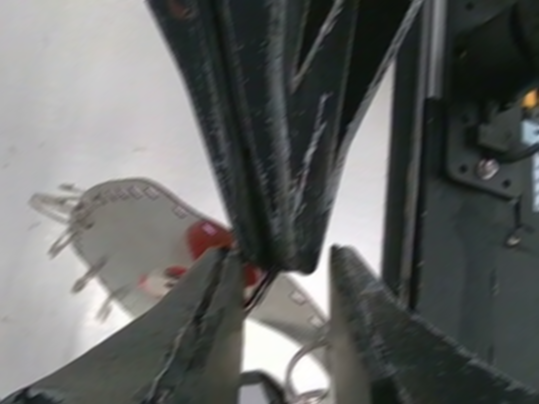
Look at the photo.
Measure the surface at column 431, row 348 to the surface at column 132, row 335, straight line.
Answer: 3.9 cm
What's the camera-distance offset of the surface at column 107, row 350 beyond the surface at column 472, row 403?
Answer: 2.1 cm
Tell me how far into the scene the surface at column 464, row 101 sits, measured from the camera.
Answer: 52.2 cm
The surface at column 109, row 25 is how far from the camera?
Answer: 42.9 cm
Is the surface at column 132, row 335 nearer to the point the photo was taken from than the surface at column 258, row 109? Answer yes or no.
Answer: yes
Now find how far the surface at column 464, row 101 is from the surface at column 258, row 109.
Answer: 42.1 cm
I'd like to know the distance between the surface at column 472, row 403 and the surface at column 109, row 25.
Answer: 39.6 cm
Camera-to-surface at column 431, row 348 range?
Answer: 9.1 cm
